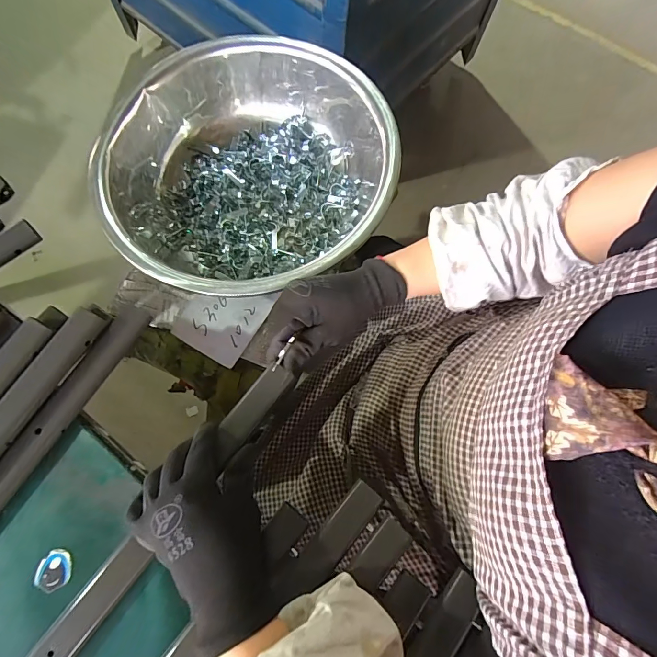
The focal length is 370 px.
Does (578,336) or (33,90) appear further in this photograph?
(33,90)

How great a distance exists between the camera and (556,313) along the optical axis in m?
0.234

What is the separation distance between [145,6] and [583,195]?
149.4cm

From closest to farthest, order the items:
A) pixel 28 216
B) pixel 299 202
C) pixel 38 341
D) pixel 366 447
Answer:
1. pixel 38 341
2. pixel 366 447
3. pixel 299 202
4. pixel 28 216

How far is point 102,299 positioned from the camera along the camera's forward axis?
1134mm

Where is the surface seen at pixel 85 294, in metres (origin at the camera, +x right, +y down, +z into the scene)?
(-0.736, -0.104, 1.131)

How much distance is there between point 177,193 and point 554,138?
1.661 meters

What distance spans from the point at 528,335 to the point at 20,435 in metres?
0.421

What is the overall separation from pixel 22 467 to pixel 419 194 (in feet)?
4.278

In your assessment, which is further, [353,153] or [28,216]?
[28,216]

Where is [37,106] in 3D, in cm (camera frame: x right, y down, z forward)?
(-108.7, -83.0, 139.0)

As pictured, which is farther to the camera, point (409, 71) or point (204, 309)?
point (409, 71)

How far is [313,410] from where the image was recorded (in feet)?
1.818

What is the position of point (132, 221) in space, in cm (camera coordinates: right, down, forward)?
(-28.8, -15.7, 54.7)

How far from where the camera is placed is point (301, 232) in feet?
1.819

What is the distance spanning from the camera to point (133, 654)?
0.981ft

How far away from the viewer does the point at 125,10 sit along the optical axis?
49.96 inches

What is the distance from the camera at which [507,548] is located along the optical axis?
0.201 meters

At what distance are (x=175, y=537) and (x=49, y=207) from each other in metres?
1.389

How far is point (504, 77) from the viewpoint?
4.996 feet

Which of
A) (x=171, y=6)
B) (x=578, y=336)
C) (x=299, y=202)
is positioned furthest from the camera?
(x=171, y=6)

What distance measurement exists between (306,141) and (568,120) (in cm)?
152.9

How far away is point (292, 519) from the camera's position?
319 millimetres
